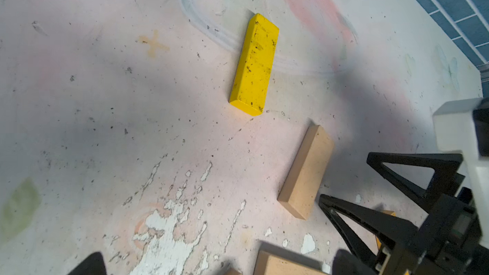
In the wrist view, how should the gripper be shifted to sit in line with the yellow block near 247,94, in inches? Right 1.0 inches / up 0.6 inches
would 2 inches of forward travel leave the gripper short of the tan block near 300,187 Yes
Relative to my fingertips, how far to the side is the tan block near 300,187, in inches? Right 3.1 inches
